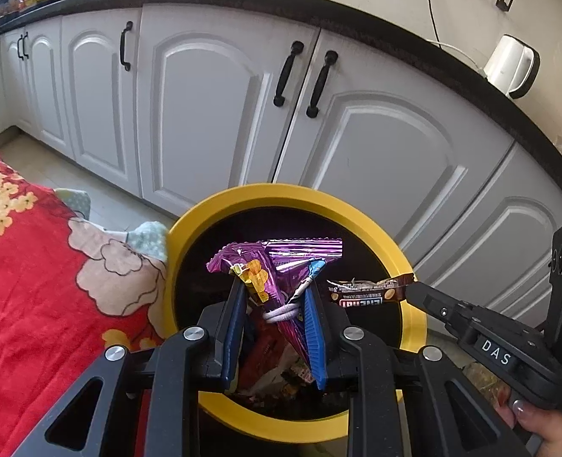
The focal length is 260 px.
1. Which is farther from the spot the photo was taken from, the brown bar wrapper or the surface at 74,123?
The surface at 74,123
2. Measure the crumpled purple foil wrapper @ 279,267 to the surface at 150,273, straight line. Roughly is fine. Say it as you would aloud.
Nine centimetres
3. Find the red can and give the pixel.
Not in the image
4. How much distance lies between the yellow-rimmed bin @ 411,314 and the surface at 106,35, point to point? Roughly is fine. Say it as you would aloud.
Eighty-one centimetres
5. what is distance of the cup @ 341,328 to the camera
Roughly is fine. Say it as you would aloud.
Not visible
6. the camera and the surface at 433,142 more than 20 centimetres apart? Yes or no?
Yes
